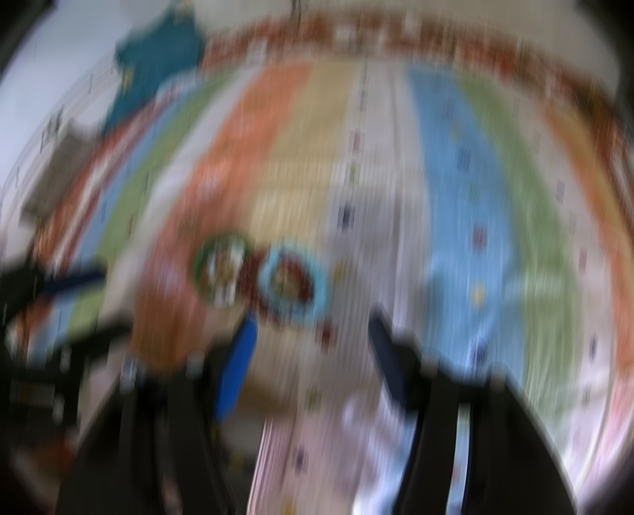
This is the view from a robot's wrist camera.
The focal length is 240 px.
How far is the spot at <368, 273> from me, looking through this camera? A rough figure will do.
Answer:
Approximately 21cm
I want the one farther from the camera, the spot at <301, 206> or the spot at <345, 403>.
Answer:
The spot at <301, 206>
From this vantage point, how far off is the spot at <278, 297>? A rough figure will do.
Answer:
Approximately 22cm
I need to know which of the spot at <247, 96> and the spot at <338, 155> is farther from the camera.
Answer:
The spot at <247, 96>
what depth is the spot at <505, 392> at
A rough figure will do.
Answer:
Approximately 5cm
